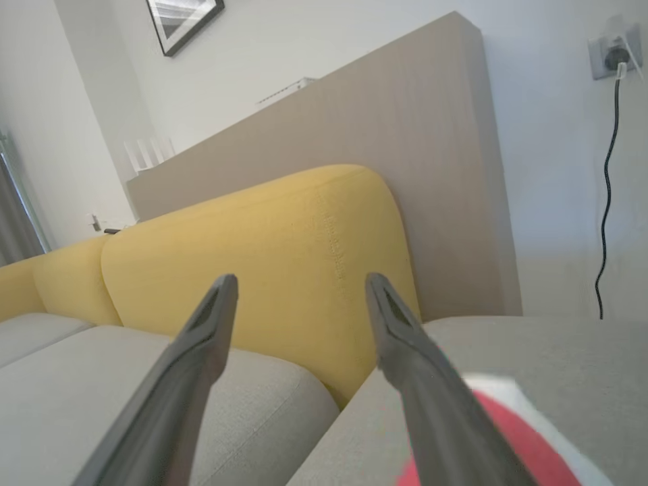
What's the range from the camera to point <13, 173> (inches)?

96.8 inches

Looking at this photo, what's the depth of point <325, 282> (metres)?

0.609 metres

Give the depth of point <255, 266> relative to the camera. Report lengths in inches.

27.1 inches

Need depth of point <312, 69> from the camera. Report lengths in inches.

43.7 inches

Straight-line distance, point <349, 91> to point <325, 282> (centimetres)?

47.6 centimetres

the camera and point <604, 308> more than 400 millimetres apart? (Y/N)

Y

